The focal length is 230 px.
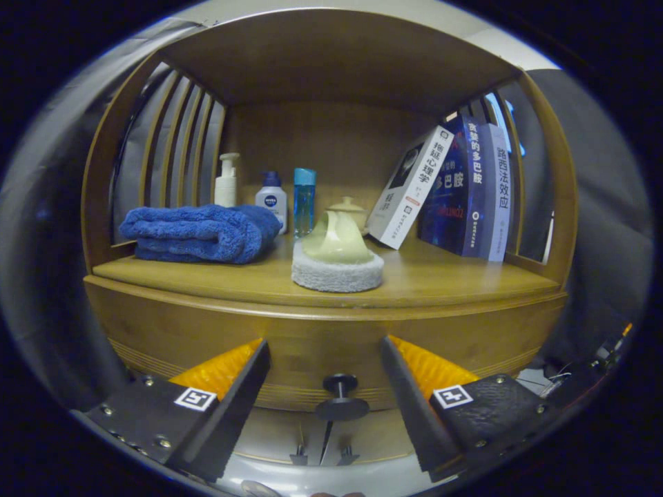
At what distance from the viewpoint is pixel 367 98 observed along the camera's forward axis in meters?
0.399

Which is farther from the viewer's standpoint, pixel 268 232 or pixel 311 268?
pixel 268 232

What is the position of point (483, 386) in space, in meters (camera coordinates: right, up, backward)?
(0.065, -0.065, -0.060)

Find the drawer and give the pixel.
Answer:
(324, 345)

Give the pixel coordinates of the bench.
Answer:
(434, 279)

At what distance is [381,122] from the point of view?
1.466 feet

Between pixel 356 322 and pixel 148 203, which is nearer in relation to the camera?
pixel 356 322

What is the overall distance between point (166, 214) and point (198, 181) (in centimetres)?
22.1

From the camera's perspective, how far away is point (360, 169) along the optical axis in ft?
1.544

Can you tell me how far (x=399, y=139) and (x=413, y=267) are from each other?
396 millimetres

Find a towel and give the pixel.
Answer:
(199, 234)

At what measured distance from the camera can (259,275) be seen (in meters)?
0.181

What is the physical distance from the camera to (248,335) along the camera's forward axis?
0.138 metres

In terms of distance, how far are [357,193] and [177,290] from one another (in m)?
0.418

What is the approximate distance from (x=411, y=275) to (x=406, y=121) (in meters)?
0.466

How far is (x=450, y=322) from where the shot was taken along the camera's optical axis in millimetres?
141

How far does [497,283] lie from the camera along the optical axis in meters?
0.180

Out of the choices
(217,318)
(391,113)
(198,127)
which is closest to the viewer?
(217,318)

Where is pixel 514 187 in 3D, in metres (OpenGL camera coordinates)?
(0.273, 0.109, -0.242)

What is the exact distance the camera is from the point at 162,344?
0.461ft
